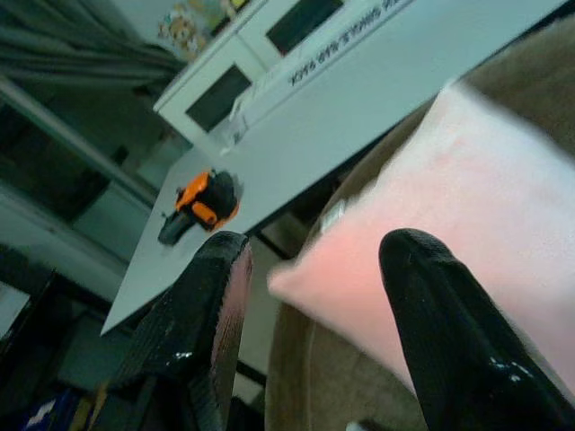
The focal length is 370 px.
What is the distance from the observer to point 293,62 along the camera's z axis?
0.883 meters

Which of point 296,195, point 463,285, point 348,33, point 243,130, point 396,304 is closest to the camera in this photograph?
point 463,285

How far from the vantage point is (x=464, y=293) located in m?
0.070

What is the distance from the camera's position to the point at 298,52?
2.968 ft

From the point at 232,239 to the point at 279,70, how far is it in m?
0.878

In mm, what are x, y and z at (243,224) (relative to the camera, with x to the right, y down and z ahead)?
(-82, 17, 658)

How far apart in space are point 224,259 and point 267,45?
113.6cm

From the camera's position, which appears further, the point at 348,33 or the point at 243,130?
the point at 243,130

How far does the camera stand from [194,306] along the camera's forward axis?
0.066m

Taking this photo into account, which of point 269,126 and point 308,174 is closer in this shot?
point 308,174

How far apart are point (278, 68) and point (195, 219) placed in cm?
44.3

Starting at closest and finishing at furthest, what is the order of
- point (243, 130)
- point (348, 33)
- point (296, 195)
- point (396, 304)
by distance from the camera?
1. point (396, 304)
2. point (296, 195)
3. point (348, 33)
4. point (243, 130)

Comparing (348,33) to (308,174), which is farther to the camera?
(348,33)

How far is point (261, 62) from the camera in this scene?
112.4 cm

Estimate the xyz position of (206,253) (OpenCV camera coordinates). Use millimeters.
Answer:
(-19, 9, 85)

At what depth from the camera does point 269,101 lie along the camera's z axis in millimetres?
903

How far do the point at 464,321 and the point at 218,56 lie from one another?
3.939 feet

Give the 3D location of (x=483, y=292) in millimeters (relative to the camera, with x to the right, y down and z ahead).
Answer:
(38, 15, 73)

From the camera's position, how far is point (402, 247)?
3.71 inches

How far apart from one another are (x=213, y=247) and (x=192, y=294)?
0.020 metres

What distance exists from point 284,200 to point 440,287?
541 millimetres

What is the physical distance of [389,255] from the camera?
4.06 inches

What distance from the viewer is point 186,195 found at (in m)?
0.744
